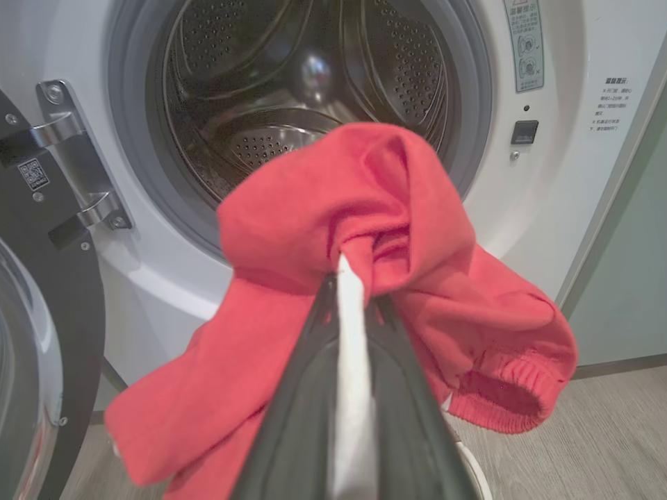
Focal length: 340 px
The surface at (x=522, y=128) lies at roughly 30.0 cm from the camera.
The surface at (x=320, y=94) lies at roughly 63.9 cm from the camera.
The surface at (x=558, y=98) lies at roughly 28.0 cm from the camera.
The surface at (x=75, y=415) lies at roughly 32.4 cm from the camera.
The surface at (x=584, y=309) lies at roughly 44.5 cm from the camera.
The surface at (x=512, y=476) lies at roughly 49.9 cm from the camera.
